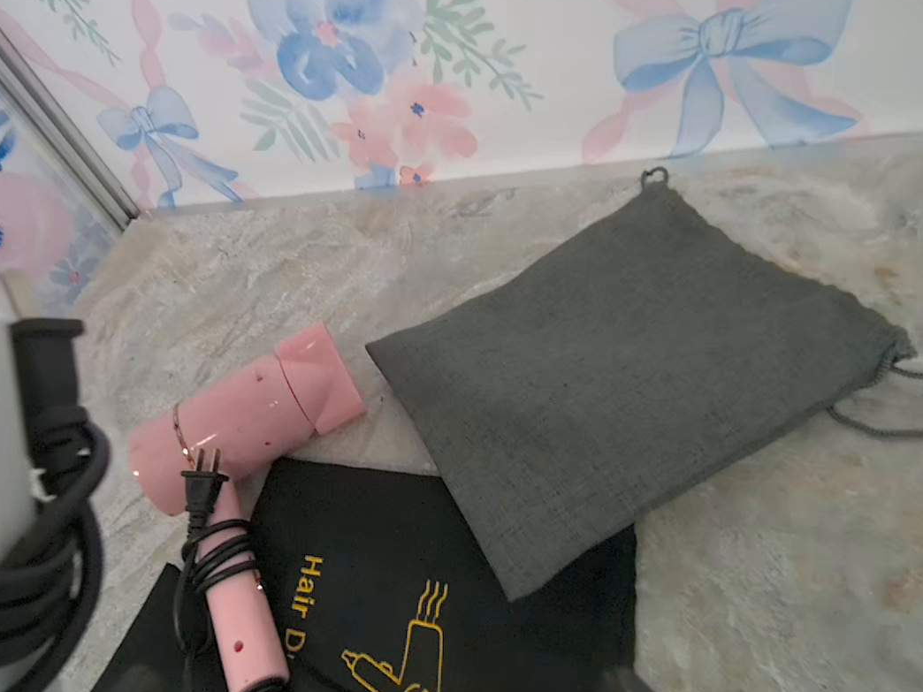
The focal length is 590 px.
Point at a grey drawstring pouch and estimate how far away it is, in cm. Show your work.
Position in the image: (654, 353)
Edges: (452, 496), (824, 284)
Apparent size = sqrt((824 - 452)**2 + (496 - 284)**2) = 428 px
Actual size ~ 26.2 cm
Distance = focal length * actual size / apparent size = 590 * 26.2 / 428 = 36.1 cm
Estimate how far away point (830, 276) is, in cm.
39.3
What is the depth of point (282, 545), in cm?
40.7
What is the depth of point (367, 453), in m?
0.435
